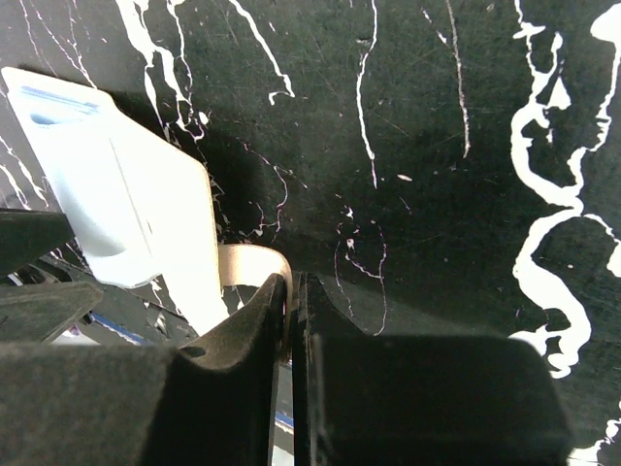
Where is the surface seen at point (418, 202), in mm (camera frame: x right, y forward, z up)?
(33, 118, 11)

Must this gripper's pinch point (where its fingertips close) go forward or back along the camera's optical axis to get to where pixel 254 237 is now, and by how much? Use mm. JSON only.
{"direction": "forward", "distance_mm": 20}

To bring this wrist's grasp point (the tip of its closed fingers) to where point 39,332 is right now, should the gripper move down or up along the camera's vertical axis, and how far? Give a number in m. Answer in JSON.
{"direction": "down", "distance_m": 0.024}

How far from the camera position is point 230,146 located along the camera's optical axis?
146 millimetres

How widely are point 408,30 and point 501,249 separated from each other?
0.066m

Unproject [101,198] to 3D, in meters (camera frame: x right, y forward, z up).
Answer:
(-0.105, 0.190, 0.019)

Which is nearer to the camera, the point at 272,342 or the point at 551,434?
the point at 551,434

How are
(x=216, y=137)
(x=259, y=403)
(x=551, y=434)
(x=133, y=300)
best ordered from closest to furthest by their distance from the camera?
1. (x=551, y=434)
2. (x=259, y=403)
3. (x=216, y=137)
4. (x=133, y=300)

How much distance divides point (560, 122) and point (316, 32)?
6.6cm

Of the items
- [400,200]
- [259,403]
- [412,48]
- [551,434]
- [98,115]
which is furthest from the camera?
[98,115]

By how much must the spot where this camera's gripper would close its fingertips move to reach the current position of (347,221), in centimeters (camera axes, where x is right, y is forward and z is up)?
(2.1, -1.2, 2.2)

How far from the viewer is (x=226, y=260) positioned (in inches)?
6.40

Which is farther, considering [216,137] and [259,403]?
[216,137]

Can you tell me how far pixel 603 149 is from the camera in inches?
3.39

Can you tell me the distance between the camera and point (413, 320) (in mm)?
149

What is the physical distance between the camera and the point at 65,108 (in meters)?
0.179

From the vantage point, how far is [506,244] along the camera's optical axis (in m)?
0.111

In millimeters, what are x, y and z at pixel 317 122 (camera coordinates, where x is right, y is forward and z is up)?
(2, 120, 36)

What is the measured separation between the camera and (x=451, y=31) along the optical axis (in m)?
0.088

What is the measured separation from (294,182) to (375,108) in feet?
0.140

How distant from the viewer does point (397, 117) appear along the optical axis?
0.107 meters

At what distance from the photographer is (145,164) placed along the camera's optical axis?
15.8 cm

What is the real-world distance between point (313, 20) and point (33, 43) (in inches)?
5.79

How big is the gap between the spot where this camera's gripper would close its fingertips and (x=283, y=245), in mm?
19

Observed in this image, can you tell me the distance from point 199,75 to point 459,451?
137 mm

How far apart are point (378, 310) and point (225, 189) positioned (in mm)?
81

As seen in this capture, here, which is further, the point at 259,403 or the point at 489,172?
the point at 489,172
